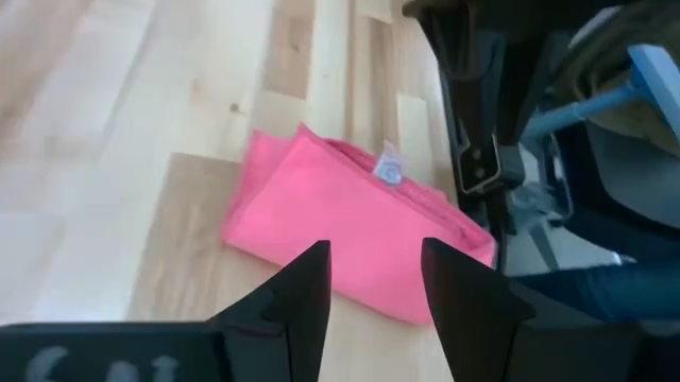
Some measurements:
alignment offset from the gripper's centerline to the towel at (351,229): 1 centimetre left / 4 centimetres down
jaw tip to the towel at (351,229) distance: 11 centimetres
